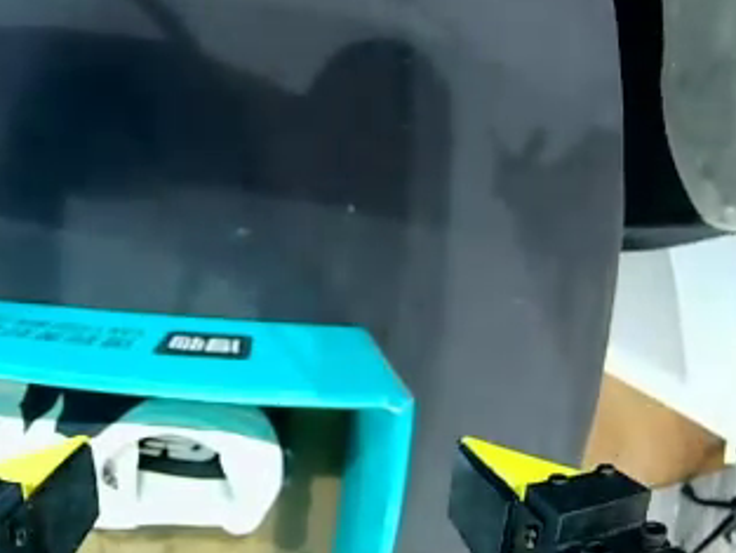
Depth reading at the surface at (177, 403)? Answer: 28.3 cm
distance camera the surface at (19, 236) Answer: 31.7 cm
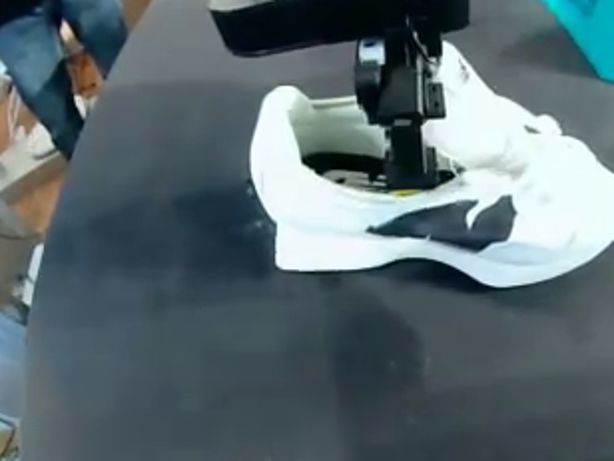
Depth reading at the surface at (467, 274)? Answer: 28.6 cm
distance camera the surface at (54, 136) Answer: 116.6 cm
